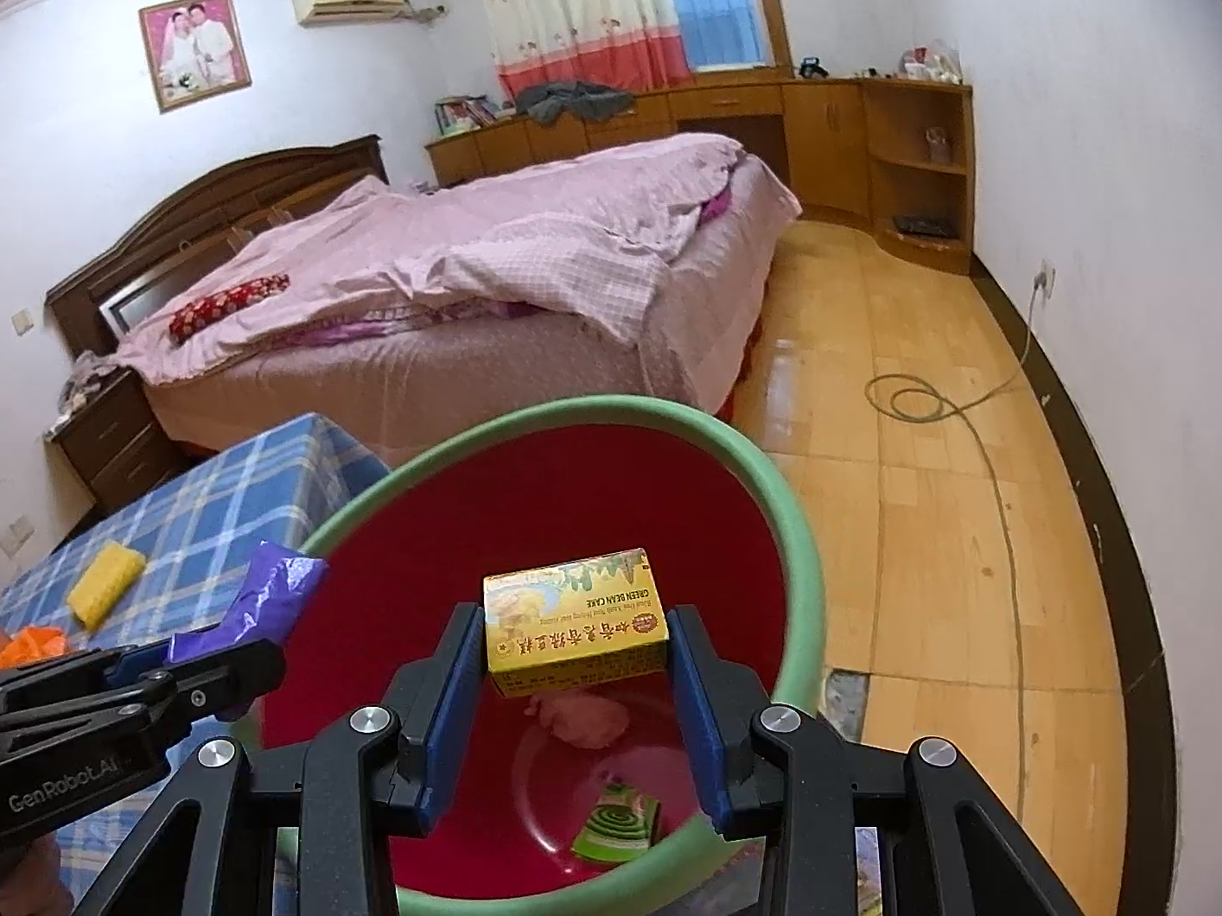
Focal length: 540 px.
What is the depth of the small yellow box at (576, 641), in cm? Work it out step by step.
Actual size ≈ 2.9 cm
Edge pixels: (561, 564), (585, 686)
Apparent size = √((585 - 561)² + (686 - 564)²) = 124 px
Depth = focal length × actual size / apparent size = 540 × 2.9 / 124 = 12.6 cm
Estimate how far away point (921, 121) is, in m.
1.53
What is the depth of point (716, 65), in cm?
247.5
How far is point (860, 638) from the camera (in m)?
0.73
